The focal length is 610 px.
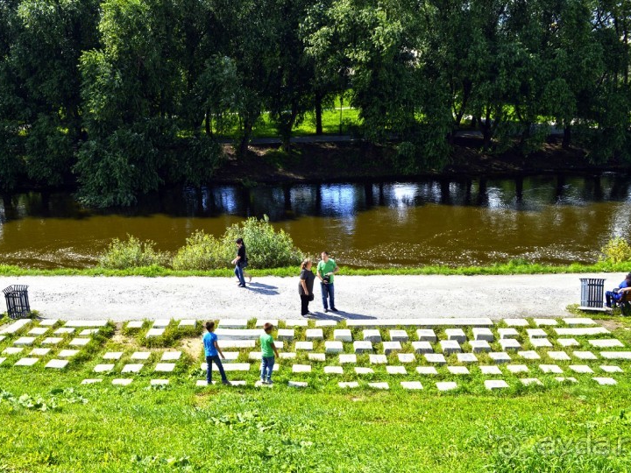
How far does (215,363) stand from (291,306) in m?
4.13

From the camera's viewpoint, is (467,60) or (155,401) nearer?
(155,401)

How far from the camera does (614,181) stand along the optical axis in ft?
127

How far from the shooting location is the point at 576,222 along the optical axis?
2979cm

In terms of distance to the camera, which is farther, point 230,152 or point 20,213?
point 230,152

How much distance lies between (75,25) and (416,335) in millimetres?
30878

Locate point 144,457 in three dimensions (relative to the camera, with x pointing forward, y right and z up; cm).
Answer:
(867, -247, -319)

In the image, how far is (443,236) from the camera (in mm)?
27747

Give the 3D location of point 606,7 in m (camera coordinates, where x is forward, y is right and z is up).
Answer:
(40.73, 19.32, 15.25)

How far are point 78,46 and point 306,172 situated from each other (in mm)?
16464

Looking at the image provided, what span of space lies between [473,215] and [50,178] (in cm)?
2536

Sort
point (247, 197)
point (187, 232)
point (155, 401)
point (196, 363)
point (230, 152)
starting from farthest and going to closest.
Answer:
point (230, 152)
point (247, 197)
point (187, 232)
point (196, 363)
point (155, 401)

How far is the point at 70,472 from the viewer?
814 centimetres

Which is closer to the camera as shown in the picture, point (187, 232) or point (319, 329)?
point (319, 329)

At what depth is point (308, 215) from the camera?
31.9 m

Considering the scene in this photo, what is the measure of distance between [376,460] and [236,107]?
96.8 ft

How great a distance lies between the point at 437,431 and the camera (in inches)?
390

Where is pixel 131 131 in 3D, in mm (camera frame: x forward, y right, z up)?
(34644, -10628, 6034)

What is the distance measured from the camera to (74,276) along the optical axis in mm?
19794

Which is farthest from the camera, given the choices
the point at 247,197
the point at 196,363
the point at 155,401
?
the point at 247,197

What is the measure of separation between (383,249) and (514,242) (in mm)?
5851

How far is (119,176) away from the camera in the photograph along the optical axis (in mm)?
33481

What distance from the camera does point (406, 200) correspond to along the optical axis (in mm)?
35096
